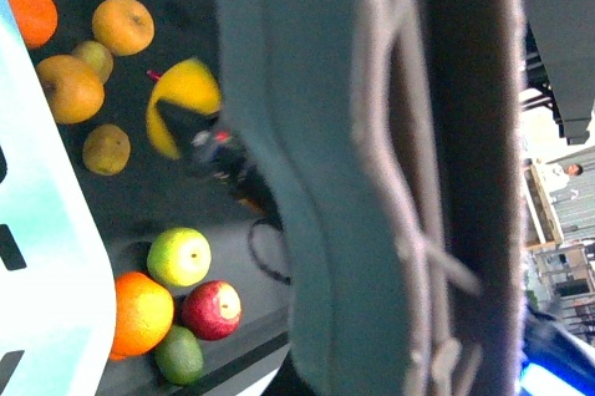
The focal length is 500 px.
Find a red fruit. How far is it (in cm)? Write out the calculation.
Position in the image: (212, 306)
Endpoints: (192, 332), (234, 289)
Size in pixels = √((234 - 192)² + (332 - 289)²) = 60 px
Actual size ≈ 7.7 cm
Depth = focal length · actual size / size in pixels = 500 · 7.7 / 60 = 64.2 cm
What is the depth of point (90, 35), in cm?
67.2
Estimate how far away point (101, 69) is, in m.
0.627
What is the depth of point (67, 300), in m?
0.221
